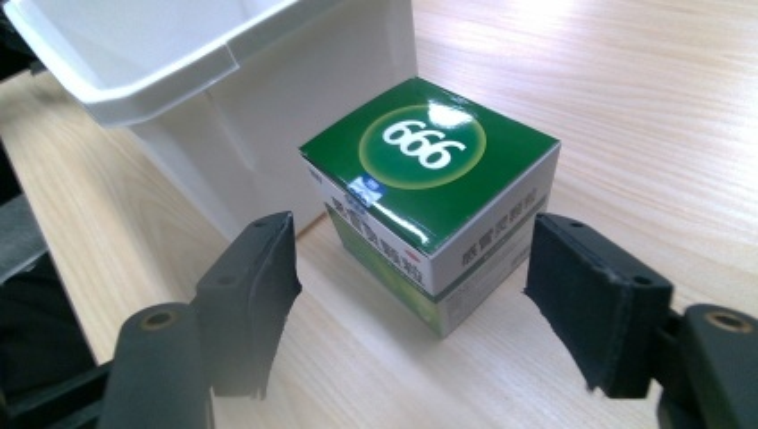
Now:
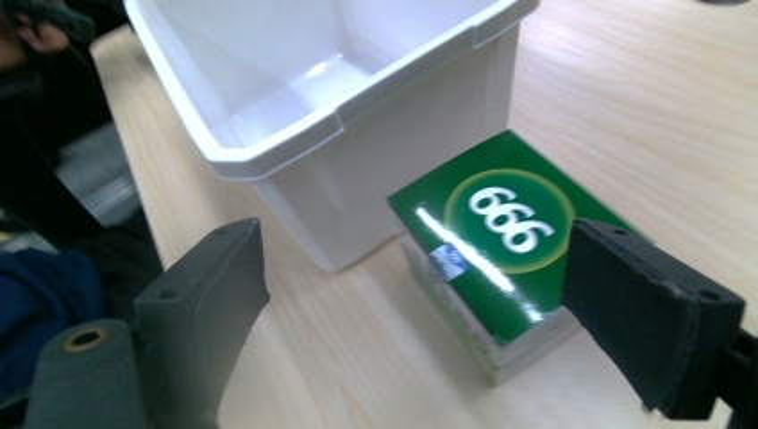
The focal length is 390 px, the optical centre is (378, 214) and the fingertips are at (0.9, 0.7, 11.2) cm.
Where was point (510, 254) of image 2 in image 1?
[427, 171]
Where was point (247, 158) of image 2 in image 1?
[129, 93]
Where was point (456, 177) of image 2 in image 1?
[367, 119]
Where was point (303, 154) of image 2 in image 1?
[196, 92]
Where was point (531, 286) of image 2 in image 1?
[452, 195]
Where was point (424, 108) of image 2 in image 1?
[326, 57]
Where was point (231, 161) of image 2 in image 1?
[110, 100]
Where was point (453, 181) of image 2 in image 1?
[364, 123]
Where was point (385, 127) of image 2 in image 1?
[287, 76]
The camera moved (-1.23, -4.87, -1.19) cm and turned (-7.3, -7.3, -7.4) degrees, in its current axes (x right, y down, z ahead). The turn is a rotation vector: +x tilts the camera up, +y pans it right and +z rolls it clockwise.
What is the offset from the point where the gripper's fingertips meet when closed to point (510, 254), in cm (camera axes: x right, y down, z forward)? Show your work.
In image 1: (427, 171)
Lens distortion: small
Without the rotation = (427, 171) rotated by (7.3, 7.3, 7.4) degrees = (489, 128)
Parallax in y = 128 - 254 = -126 px
Pixels from centre = 128 - 214 = -86 px
Depth = (focal length * move down - pixels from centre * move ahead) / parallax = (390 * (-4.87) - (-86) * (-1.19)) / (-126) = (-1899.3 - 102.34) / (-126) = -2001.64 / (-126) = 15.9 cm
Right of the camera = (x - centre x) * depth / focal length = (510 - 378) * 15.9 / 390 = 5.4 cm
Down from the camera = (y - centre y) * depth / focal length = (254 - 214) * 15.9 / 390 = 1.6 cm
From the fingertips = (right, down, depth) - fingertips = (5.4, 1.6, 15.9) - (0.9, 0.7, 11.2) = (4.5, 0.9, 4.7) cm
Between the fingers? no
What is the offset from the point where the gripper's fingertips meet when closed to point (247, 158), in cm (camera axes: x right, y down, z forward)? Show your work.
In image 1: (129, 93)
Lens distortion: small
Without the rotation = (129, 93) rotated by (7.3, 7.3, 7.4) degrees = (203, 18)
Parallax in y = 18 - 158 = -140 px
Pixels from centre = 18 - 214 = -196 px
Depth = (focal length * move down - pixels from centre * move ahead) / parallax = (390 * (-4.87) - (-196) * (-1.19)) / (-140) = (-1899.3 - 233.24) / (-140) = -2132.54 / (-140) = 15.2 cm
Right of the camera = (x - centre x) * depth / focal length = (247 - 378) * 15.2 / 390 = -5.1 cm
Down from the camera = (y - centre y) * depth / focal length = (158 - 214) * 15.2 / 390 = -2.2 cm
From the fingertips = (right, down, depth) - fingertips = (-5.1, -2.2, 15.2) - (0.9, 0.7, 11.2) = (-6.0, -2.9, 4.0) cm
Between the fingers? no
